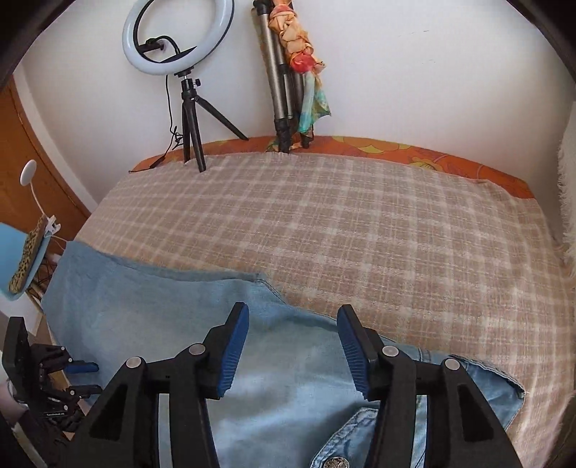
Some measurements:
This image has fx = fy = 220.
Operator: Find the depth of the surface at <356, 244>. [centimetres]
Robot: 27.6 cm
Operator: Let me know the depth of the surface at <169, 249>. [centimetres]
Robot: 33.9 cm
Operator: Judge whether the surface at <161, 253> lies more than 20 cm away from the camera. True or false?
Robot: true
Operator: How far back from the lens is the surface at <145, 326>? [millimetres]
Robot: 252 mm
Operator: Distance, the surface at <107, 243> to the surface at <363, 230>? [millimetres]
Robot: 574 mm
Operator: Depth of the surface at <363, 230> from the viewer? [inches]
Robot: 11.3 in
